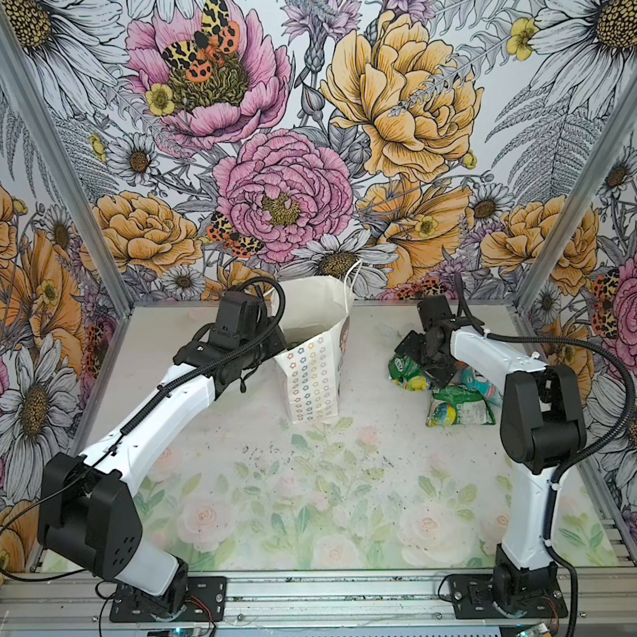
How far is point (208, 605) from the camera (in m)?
0.743
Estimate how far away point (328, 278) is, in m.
0.925
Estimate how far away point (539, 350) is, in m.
1.192
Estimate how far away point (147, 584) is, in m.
0.597
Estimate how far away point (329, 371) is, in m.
0.880
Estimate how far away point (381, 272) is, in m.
1.198
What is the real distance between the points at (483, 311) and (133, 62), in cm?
107.0
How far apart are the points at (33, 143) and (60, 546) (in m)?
0.811
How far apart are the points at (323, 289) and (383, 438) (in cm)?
37.0
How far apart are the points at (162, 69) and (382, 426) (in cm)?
87.9
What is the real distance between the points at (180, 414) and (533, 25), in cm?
91.1
